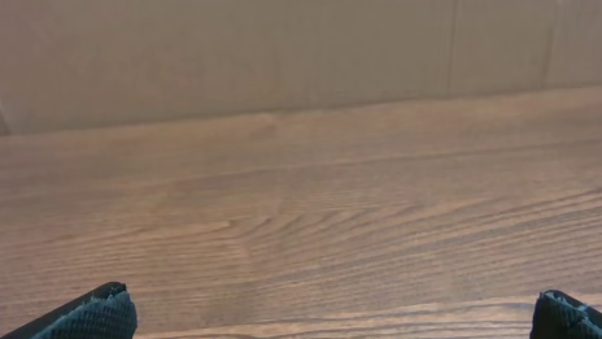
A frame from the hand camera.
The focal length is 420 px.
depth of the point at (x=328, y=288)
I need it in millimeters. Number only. 321
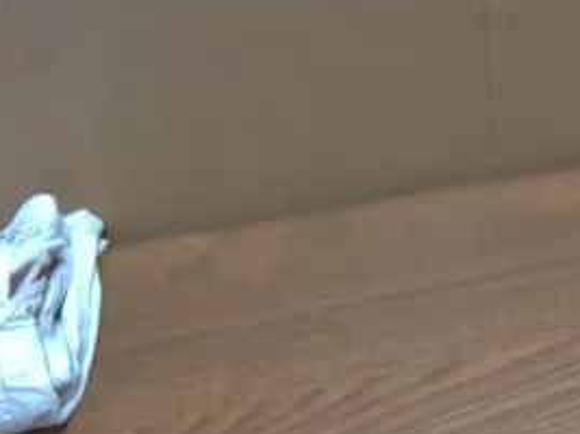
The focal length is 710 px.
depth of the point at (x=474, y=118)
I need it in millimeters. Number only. 603
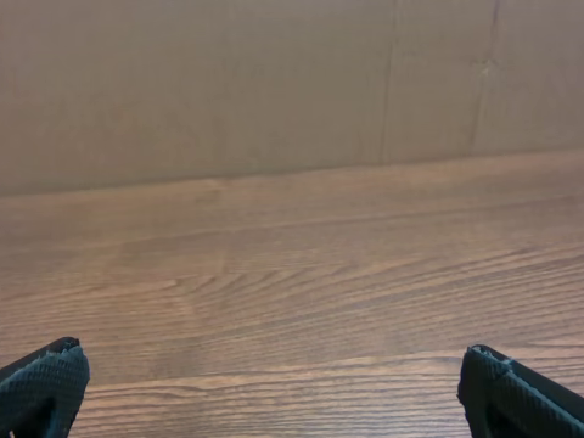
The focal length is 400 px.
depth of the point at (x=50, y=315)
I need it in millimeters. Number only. 354
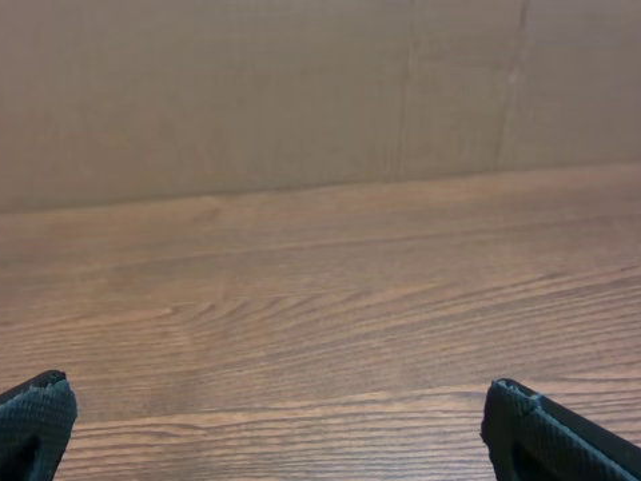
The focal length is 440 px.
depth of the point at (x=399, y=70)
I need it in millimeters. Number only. 563
